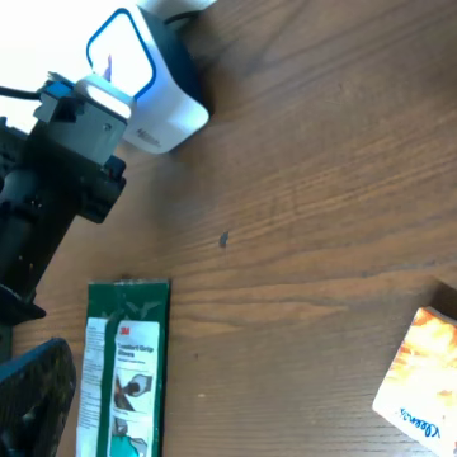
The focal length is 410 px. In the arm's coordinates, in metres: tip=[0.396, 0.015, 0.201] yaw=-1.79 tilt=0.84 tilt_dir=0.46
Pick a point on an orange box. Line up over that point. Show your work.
Orange box: pixel (429, 395)
Spot straight below the gripper: (452, 336)
Gap right in the picture: about -0.015 m
Gap up in the picture: about -0.034 m
Picture right, in the arm's axes = (cos(yaw), sin(yaw)) = (cos(-1.79), sin(-1.79)) = (-0.217, -0.976)
Picture up, in the arm's axes = (-sin(yaw), cos(yaw)) = (0.976, -0.217)
Move = gap right * picture right + gap up * picture up = -0.015 * (-0.217, -0.976) + (-0.034) * (0.976, -0.217) = (-0.030, 0.022) m
Target = tip + move = (0.396, 0.015) + (-0.030, 0.022) = (0.366, 0.037) m
Length of the move = sqrt((-0.030)^2 + 0.022^2) = 0.037 m
Lined up before moving (within 0.02 m)? 0.037 >= 0.02, so no
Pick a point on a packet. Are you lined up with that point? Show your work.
Packet: pixel (128, 304)
Spot straight below the gripper: (452, 336)
Gap right in the picture: about -0.332 m
Gap up in the picture: about 0.017 m
Picture right, in the arm's axes = (cos(yaw), sin(yaw)) = (cos(-1.79), sin(-1.79)) = (-0.217, -0.976)
Picture up, in the arm's axes = (-sin(yaw), cos(yaw)) = (0.976, -0.217)
Move = gap right * picture right + gap up * picture up = -0.332 * (-0.217, -0.976) + 0.017 * (0.976, -0.217) = (0.089, 0.320) m
Target = tip + move = (0.396, 0.015) + (0.089, 0.320) = (0.485, 0.335) m
Length of the move = sqrt(0.089^2 + 0.320^2) = 0.332 m
Lined up (within 0.02 m)? 0.332 >= 0.02, so no
